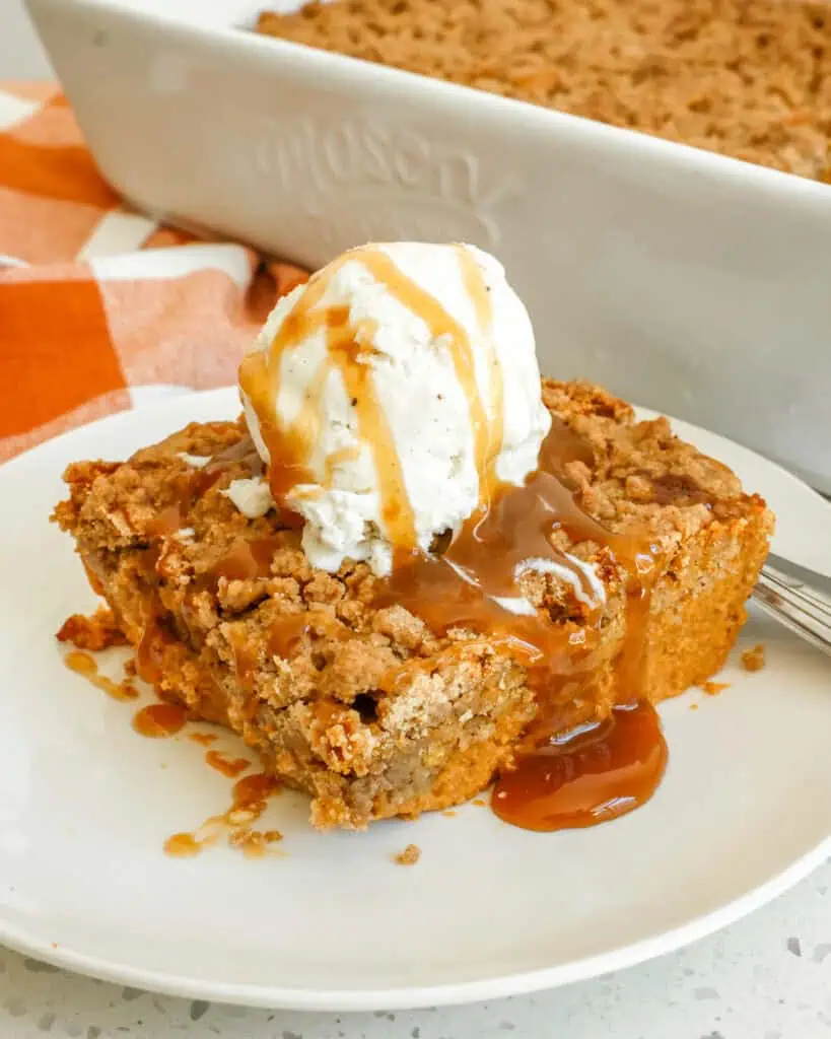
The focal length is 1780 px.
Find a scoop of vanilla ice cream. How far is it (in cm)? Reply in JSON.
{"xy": [404, 392], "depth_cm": 27.9}
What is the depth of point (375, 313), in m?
0.28
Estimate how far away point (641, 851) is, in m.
0.27
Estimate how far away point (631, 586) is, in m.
0.28
